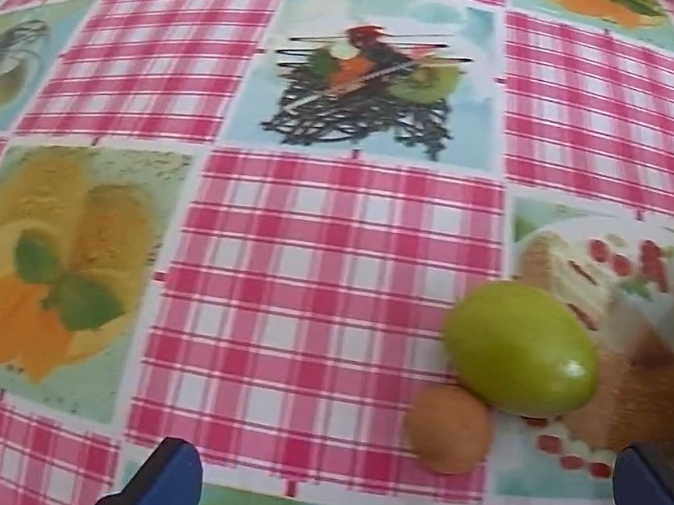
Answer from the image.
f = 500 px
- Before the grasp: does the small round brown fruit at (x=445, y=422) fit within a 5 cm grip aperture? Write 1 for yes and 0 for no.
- 1
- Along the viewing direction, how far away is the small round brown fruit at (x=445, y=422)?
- 14.3 cm
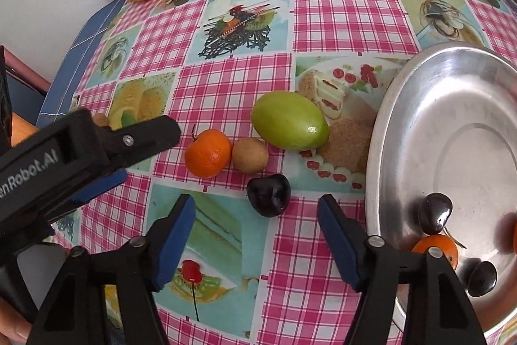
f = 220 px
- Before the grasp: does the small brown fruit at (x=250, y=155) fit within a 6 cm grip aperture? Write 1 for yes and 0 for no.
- 1
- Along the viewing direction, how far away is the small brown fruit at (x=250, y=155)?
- 15.2 cm
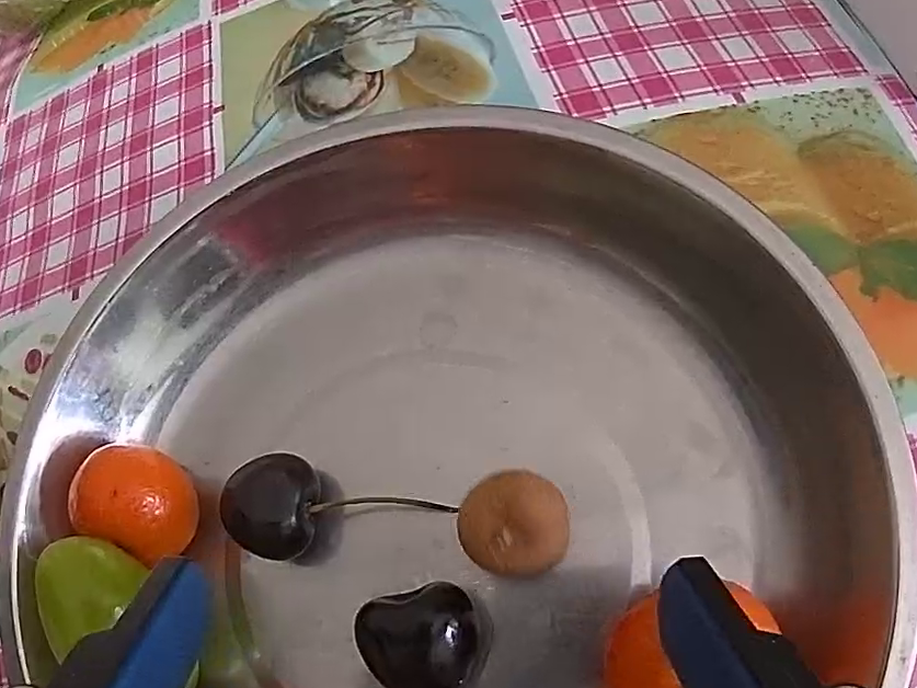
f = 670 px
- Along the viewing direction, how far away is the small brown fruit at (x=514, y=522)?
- 14.9 cm
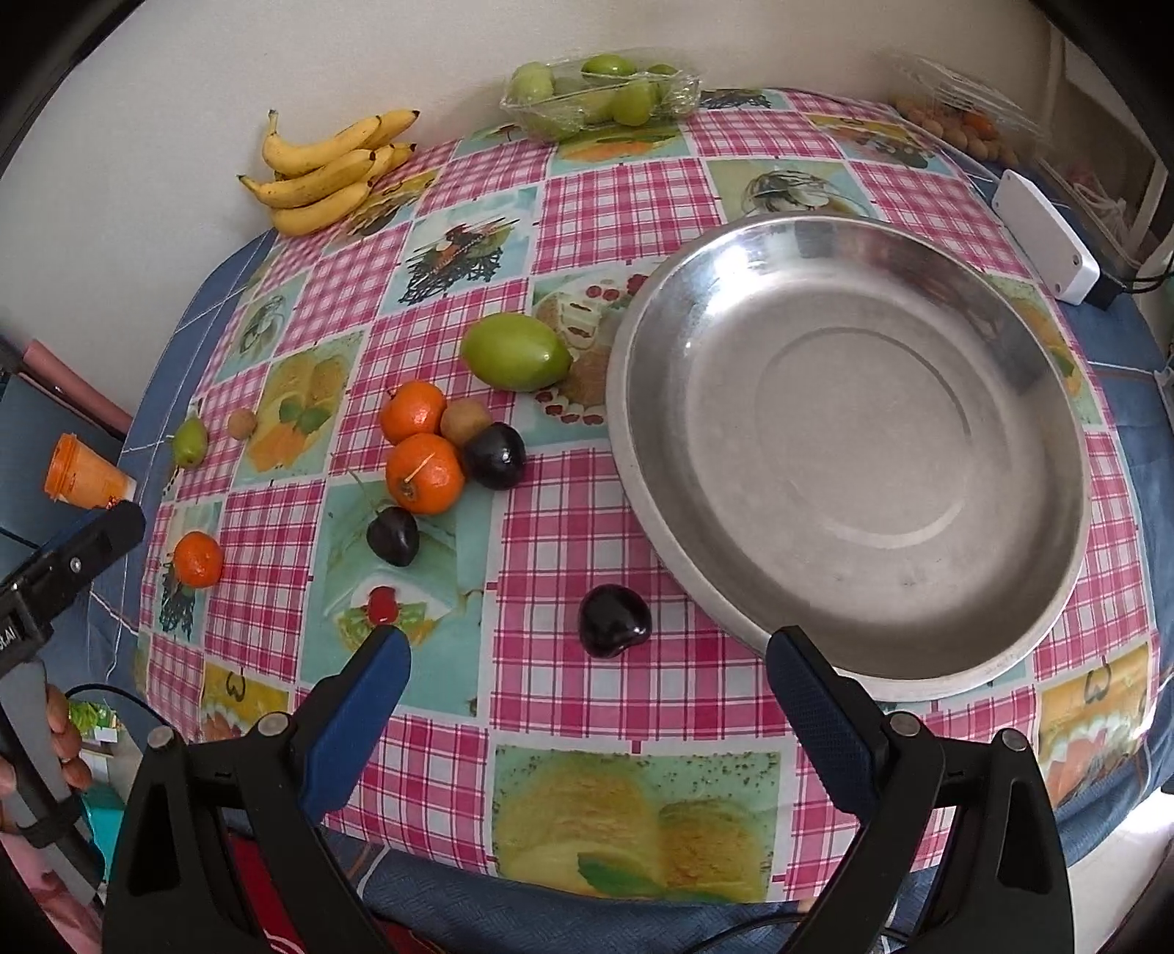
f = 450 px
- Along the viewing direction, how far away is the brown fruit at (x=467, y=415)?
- 20.6 cm
